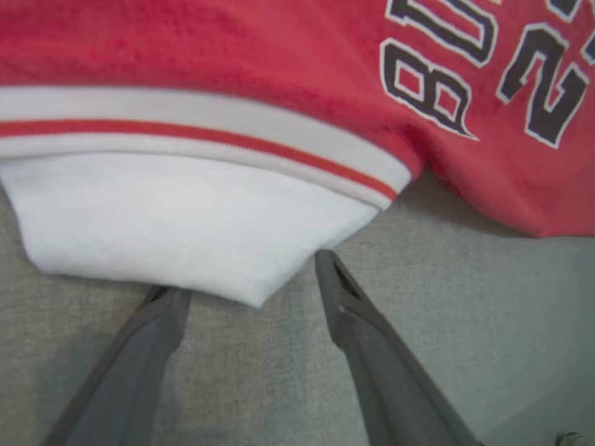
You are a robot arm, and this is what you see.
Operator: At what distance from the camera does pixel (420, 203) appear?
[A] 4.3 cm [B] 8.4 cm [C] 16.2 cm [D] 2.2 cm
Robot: [C]
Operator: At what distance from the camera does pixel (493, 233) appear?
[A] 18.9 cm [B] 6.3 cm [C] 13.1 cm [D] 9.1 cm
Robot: [A]
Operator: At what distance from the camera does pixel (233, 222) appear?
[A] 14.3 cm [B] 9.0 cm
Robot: [B]
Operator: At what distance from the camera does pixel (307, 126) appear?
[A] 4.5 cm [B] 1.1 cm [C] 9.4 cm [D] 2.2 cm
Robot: [C]
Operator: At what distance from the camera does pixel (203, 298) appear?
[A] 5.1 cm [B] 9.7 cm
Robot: [B]
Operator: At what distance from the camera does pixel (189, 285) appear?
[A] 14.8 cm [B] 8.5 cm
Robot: [B]
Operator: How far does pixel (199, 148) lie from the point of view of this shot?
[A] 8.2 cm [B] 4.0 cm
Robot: [A]
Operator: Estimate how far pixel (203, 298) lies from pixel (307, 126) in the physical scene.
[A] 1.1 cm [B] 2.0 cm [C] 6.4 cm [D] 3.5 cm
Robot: [C]
